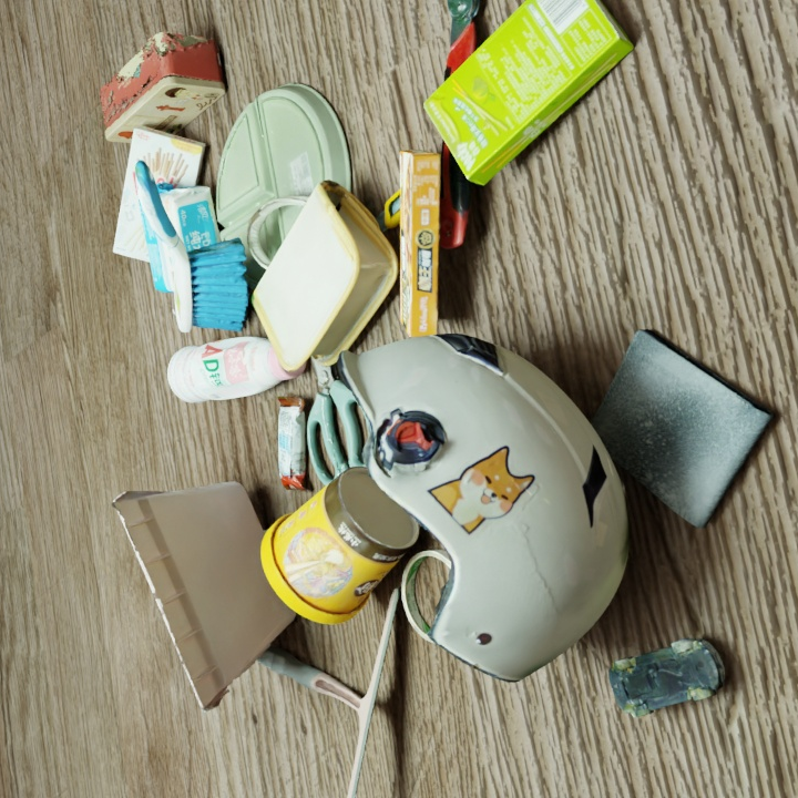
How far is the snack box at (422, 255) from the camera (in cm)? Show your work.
Endpoints: (420, 152), (419, 336)
Actual span ~ 15.9 cm
Span in pixels = sqrt((420 - 419)**2 + (336 - 152)**2) = 184 px
Focal length ~ 1020 px
Depth = focal length * actual span / span in pixels = 1020 * 15.9 / 184 = 88.1 cm
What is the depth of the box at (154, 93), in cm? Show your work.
Endpoints: (100, 89), (225, 88)
Actual span ~ 14.9 cm
Span in pixels = sqrt((225 - 100)**2 + (89 - 88)**2) = 125 px
Depth = focal length * actual span / span in pixels = 1020 * 14.9 / 125 = 121.6 cm
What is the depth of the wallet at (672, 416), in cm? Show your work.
Endpoints: (610, 383), (739, 472)
Actual span ~ 11.2 cm
Span in pixels = sqrt((739 - 610)**2 + (472 - 383)**2) = 157 px
Depth = focal length * actual span / span in pixels = 1020 * 11.2 / 157 = 72.8 cm
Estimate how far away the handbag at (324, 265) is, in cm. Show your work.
Endpoints: (376, 217), (279, 362)
Actual span ~ 17.1 cm
Span in pixels = sqrt((376 - 279)**2 + (362 - 217)**2) = 174 px
Depth = focal length * actual span / span in pixels = 1020 * 17.1 / 174 = 100.2 cm
